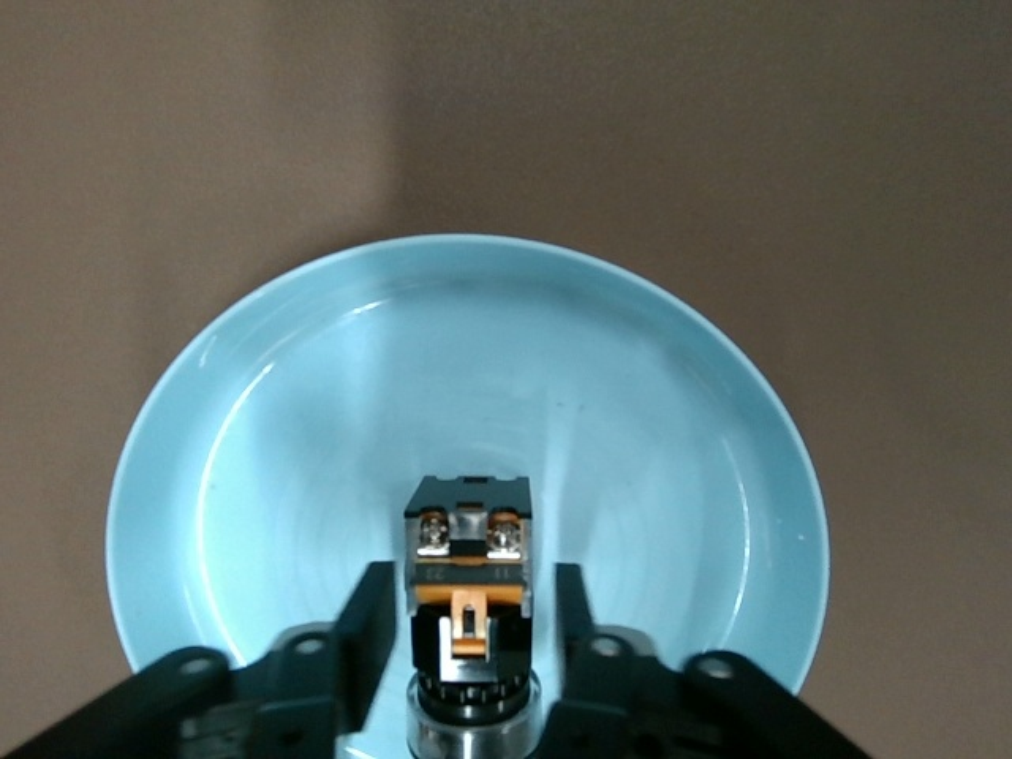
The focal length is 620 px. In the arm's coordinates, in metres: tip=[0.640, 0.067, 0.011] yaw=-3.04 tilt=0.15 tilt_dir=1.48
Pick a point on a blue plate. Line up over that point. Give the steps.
Blue plate: pixel (396, 362)
Spot straight below the gripper: (472, 618)
Offset right in the picture ≈ -0.017 m
Offset up in the picture ≈ 0.069 m
Picture right, in the arm's axes = (cos(yaw), sin(yaw)) = (cos(-3.04), sin(-3.04)) = (-0.995, -0.101)
Picture up, in the arm's axes = (-sin(yaw), cos(yaw)) = (0.101, -0.995)
Move = offset right × picture right + offset up × picture up = -0.017 × (-0.995, -0.101) + 0.069 × (0.101, -0.995) = (0.024, -0.067) m
Target = tip + move = (0.640, 0.067) + (0.024, -0.067) = (0.664, 0.000) m
Length of the move = √(0.024² + (-0.067)²) = 0.071 m
Lined up to begin with (within 0.02 m)? 0.071 ≥ 0.02, so no
